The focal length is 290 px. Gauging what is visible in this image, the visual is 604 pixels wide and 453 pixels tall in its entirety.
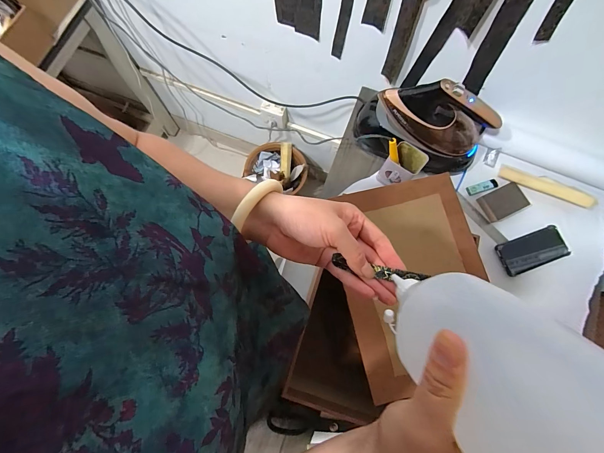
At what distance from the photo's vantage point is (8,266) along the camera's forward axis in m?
0.134

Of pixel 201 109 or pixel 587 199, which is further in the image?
pixel 201 109

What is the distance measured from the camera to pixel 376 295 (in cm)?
28.5

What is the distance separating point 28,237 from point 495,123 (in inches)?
29.84

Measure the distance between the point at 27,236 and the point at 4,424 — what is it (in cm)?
8.2

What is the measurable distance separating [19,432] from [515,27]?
814mm

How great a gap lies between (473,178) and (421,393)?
2.401ft

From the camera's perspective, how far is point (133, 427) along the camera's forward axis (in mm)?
167

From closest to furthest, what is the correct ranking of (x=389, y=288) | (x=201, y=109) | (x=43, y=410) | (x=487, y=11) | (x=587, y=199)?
(x=43, y=410) < (x=389, y=288) < (x=487, y=11) < (x=587, y=199) < (x=201, y=109)

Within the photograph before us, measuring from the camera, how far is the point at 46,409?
0.133 m

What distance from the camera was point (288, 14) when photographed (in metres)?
0.682

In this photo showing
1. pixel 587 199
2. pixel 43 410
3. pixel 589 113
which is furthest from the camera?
pixel 587 199

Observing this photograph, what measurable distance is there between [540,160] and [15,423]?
98.4 centimetres

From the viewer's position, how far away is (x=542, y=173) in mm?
743

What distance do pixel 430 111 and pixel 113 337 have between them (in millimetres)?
669

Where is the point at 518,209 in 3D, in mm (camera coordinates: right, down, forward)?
(538, -41, 719)

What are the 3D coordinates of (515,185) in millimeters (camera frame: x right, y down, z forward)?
(535, -102, 723)

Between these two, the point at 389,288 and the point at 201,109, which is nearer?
the point at 389,288

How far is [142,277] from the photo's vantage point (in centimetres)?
17.9

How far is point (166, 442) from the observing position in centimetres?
17.8

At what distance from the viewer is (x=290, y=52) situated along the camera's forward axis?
2.633 feet

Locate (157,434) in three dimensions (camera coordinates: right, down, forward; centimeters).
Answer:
(-8.8, 12.6, 17.5)

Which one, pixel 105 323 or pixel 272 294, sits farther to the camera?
pixel 272 294
